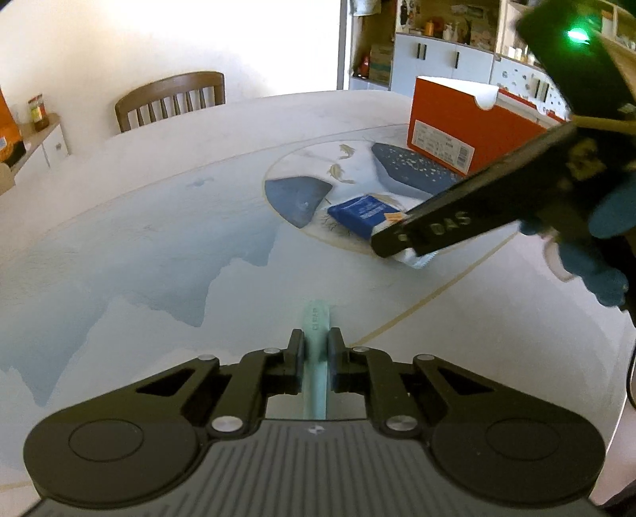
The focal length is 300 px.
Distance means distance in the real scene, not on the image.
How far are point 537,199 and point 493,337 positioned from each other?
0.379 ft

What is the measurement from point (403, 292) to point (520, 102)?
1.679 ft

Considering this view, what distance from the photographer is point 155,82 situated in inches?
32.39

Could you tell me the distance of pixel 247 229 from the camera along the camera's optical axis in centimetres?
25.0

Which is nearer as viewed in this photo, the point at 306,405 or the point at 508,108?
the point at 306,405

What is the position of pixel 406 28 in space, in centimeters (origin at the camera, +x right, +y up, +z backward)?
(82.0, 213.7, -196.3)

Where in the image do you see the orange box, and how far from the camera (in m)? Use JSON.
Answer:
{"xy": [449, 123], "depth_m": 0.321}

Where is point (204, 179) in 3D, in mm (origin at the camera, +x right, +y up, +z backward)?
(-127, 99, -316)

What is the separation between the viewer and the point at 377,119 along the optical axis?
0.494 metres

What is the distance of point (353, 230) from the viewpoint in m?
0.233

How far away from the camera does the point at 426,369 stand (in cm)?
8.4

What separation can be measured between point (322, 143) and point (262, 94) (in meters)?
1.014

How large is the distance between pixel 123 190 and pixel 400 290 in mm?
334

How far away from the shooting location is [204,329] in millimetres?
177

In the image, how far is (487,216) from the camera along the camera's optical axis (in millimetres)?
109

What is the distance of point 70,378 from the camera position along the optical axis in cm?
13.8

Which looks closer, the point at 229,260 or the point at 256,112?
the point at 229,260

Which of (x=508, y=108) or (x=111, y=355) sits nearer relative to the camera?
(x=111, y=355)
